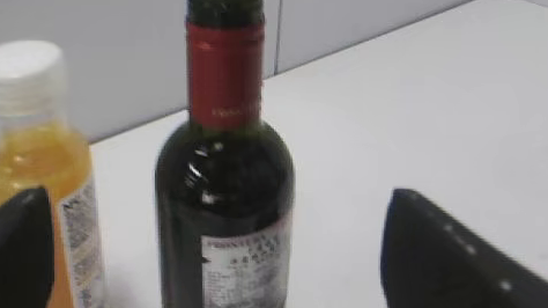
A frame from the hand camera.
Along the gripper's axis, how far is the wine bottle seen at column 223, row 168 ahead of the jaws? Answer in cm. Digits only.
9.1

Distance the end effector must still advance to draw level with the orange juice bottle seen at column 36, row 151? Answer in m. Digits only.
0.139

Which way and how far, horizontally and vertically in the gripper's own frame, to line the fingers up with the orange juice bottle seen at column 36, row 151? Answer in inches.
3.3 to the left, 2.1 down

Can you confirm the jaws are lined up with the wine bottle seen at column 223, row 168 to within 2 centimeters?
no

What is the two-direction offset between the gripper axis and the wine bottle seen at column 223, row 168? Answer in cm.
0.4 to the right, 3.5 down

